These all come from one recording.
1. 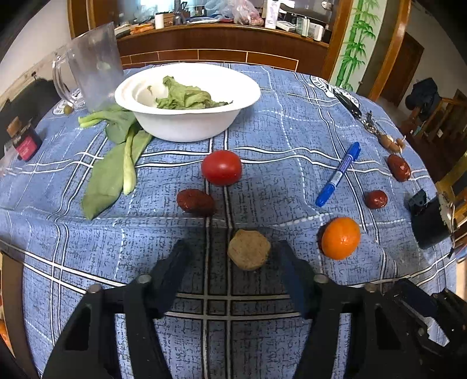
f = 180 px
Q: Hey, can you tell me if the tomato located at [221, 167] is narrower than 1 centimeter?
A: no
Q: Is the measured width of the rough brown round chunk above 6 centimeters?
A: no
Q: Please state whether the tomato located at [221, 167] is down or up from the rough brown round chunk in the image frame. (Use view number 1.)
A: up
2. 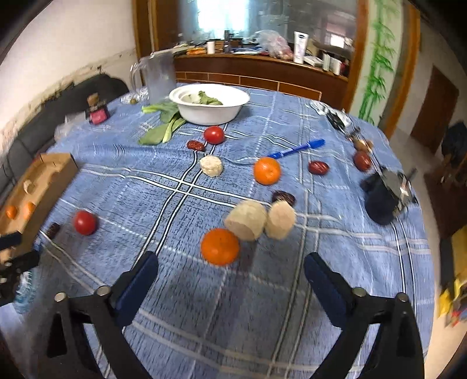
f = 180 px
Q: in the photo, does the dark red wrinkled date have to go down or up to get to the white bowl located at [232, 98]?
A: up
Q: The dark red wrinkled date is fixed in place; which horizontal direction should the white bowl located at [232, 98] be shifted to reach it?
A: right
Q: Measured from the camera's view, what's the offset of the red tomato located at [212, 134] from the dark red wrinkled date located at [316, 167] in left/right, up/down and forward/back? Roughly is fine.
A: left: 15 centimeters / up: 5 centimeters / forward: 3 centimeters
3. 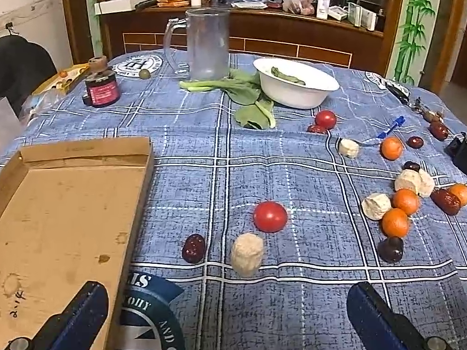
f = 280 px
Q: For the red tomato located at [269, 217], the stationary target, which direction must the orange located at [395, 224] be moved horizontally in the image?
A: left
